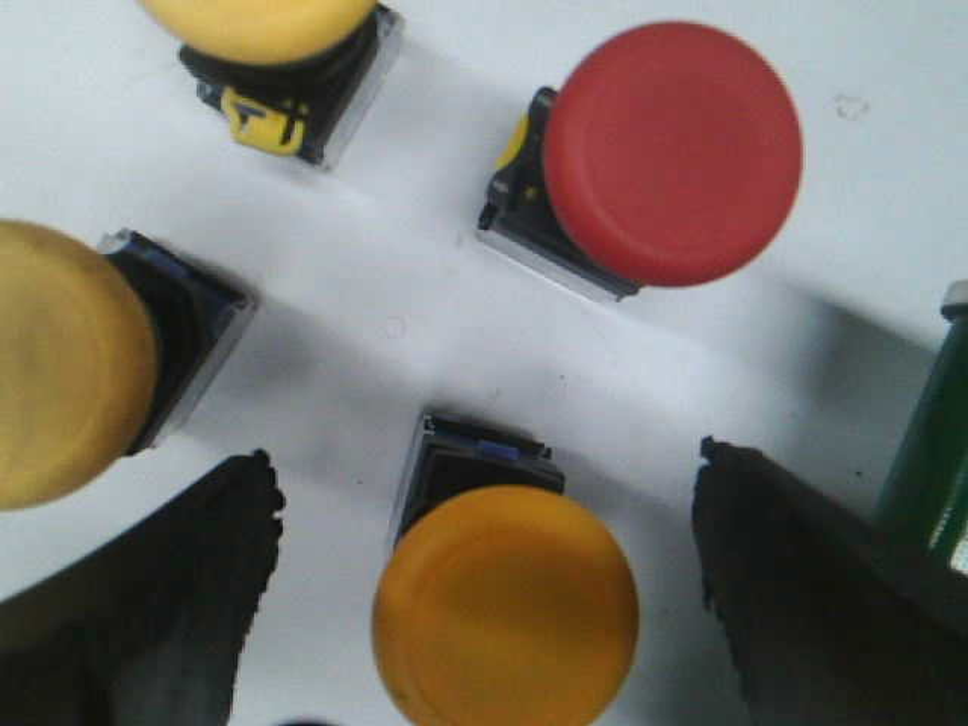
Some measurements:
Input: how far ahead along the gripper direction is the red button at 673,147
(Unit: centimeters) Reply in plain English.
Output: For the fingertips to be even with the red button at 673,147, the arm must advance 1.2 cm.
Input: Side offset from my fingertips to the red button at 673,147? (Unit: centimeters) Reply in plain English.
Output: The horizontal offset in the image from the tool tip to the red button at 673,147 is 2.8 cm to the right.
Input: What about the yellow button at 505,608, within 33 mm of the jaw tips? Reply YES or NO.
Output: YES
